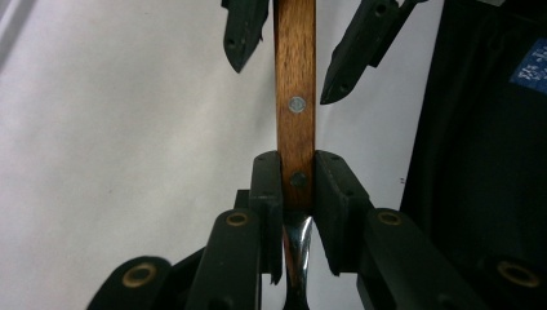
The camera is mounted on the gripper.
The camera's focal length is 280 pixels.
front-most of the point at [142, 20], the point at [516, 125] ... The point at [142, 20].
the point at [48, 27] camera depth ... 14.8 centimetres.
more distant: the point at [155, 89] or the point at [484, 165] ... The point at [484, 165].
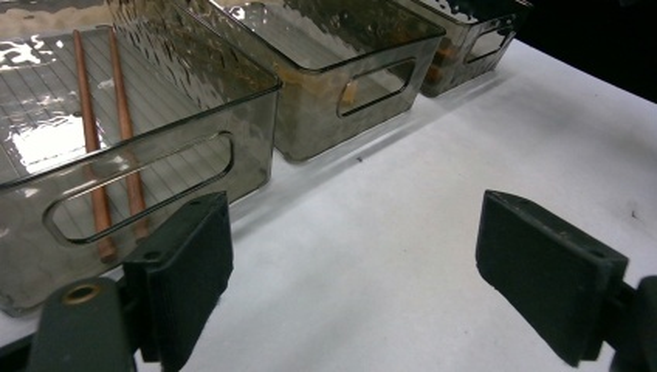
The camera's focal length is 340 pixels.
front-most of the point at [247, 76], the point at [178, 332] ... The point at [178, 332].
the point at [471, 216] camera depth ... 24.4 centimetres.
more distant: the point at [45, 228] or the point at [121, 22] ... The point at [121, 22].
